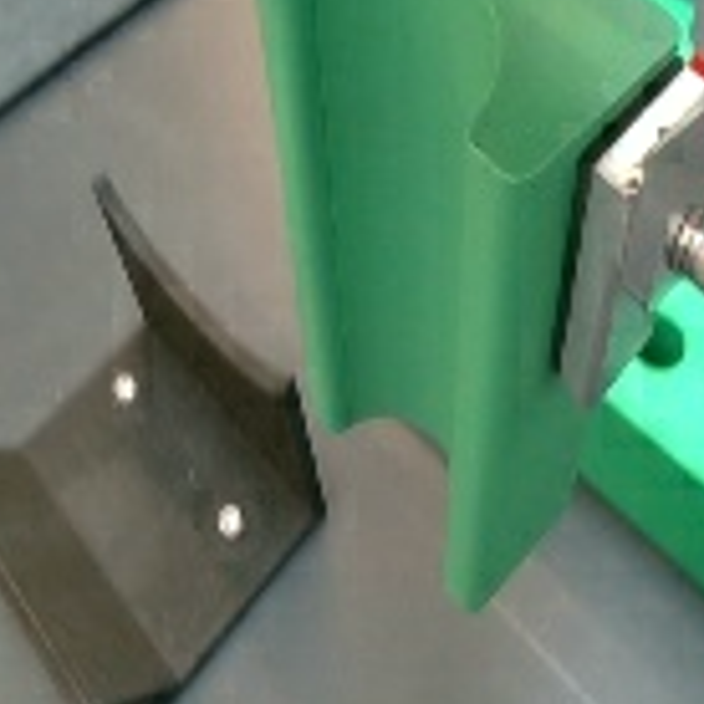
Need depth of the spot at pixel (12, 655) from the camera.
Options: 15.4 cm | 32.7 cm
32.7 cm

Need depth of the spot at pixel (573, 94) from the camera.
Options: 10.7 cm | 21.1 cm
10.7 cm

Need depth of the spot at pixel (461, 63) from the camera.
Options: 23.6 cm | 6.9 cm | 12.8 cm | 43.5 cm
12.8 cm

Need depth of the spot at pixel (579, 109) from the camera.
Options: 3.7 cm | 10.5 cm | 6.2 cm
10.5 cm

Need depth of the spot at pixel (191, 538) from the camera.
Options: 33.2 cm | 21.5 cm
33.2 cm

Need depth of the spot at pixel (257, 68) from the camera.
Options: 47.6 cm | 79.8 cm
47.6 cm

